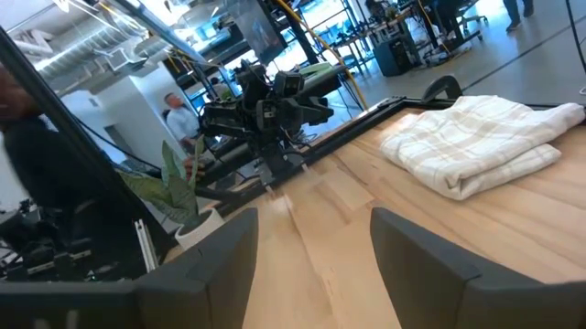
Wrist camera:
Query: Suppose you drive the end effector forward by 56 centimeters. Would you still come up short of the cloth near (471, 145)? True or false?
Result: False.
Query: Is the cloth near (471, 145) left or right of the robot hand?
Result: Right.
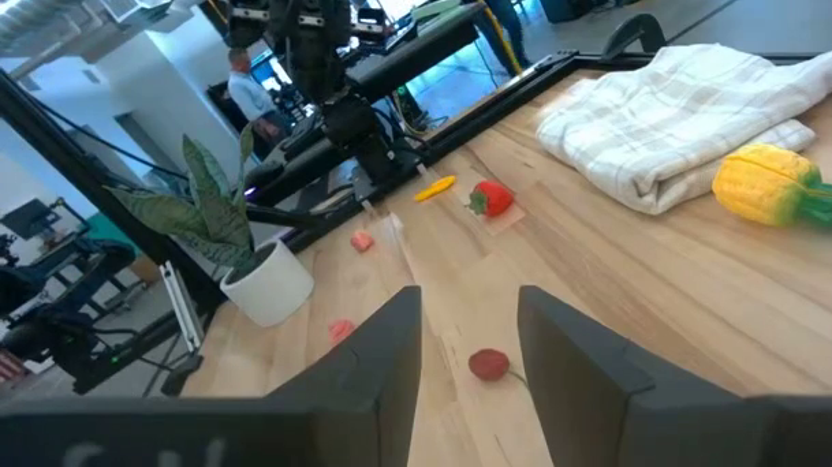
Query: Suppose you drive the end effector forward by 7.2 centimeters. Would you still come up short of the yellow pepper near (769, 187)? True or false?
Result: True.
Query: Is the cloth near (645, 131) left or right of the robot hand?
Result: Right.
